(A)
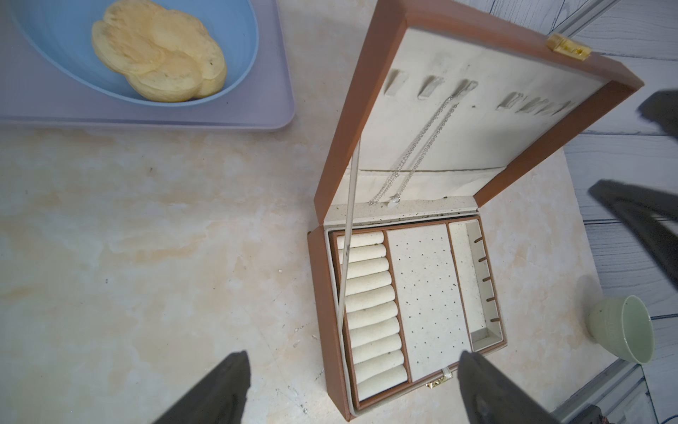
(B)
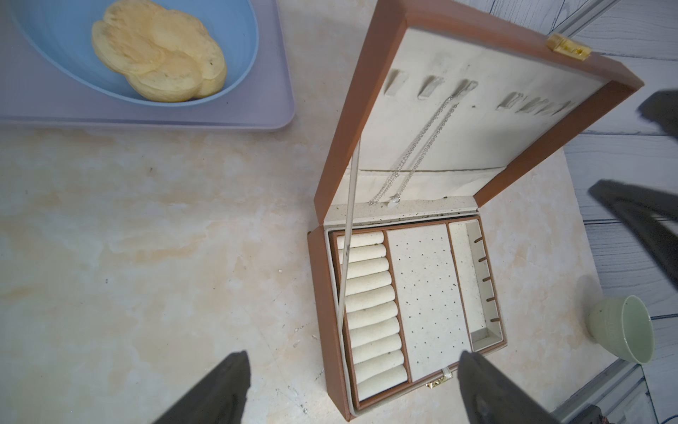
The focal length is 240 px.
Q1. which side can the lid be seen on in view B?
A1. right

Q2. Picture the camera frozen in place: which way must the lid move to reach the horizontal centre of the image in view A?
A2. left

